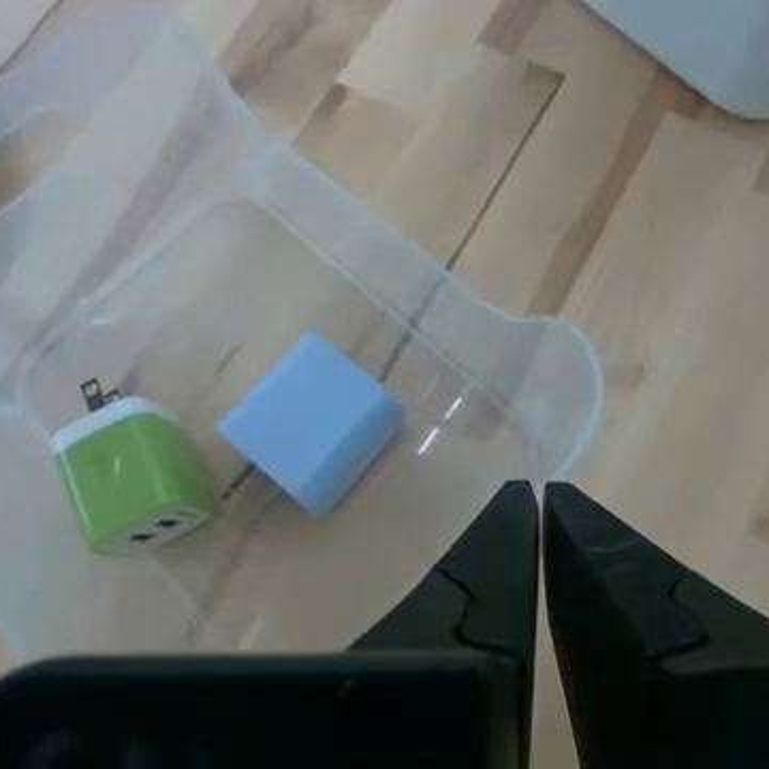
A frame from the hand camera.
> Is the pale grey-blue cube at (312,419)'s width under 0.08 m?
yes
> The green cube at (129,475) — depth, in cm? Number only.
20.3
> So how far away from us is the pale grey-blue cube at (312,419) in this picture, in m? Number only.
0.212
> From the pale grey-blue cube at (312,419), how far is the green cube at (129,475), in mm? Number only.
56
